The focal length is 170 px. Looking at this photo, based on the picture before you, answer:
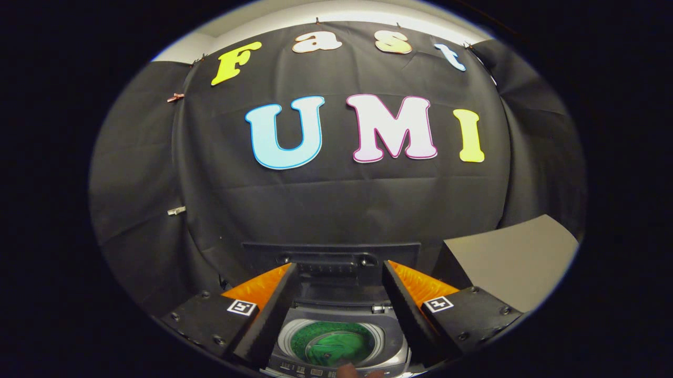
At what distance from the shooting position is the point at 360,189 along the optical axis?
25.99 inches

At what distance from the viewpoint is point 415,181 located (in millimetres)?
661

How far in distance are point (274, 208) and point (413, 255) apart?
0.562m

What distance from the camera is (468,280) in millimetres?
159

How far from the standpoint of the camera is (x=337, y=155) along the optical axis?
2.049 feet

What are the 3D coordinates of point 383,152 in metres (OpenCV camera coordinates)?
(0.162, -0.194, 0.629)

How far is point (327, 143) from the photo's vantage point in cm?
61.0

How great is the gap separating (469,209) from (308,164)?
0.803 metres

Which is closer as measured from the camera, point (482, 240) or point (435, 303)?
point (435, 303)

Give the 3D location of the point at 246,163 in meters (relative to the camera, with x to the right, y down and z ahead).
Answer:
(-0.379, -0.155, 0.610)

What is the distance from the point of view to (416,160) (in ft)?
2.106

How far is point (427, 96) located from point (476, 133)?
1.074 ft

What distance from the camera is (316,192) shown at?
656 millimetres

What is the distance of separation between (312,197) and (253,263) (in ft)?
1.271

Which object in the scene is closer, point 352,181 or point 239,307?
point 239,307

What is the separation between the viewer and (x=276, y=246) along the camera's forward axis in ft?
0.980

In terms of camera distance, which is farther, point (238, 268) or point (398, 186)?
point (238, 268)

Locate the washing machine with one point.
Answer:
(336, 336)

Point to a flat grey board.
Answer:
[515,257]
